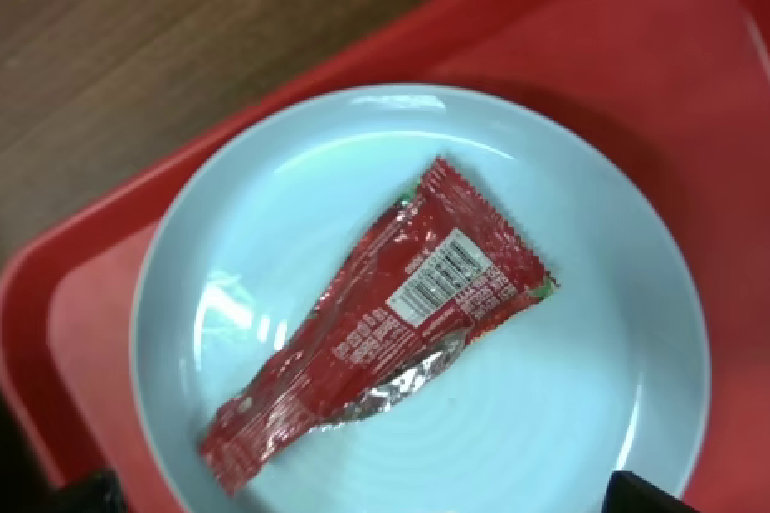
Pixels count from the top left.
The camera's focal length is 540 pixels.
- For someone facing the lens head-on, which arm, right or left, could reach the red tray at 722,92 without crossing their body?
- left
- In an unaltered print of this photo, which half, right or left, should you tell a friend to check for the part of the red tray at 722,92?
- right
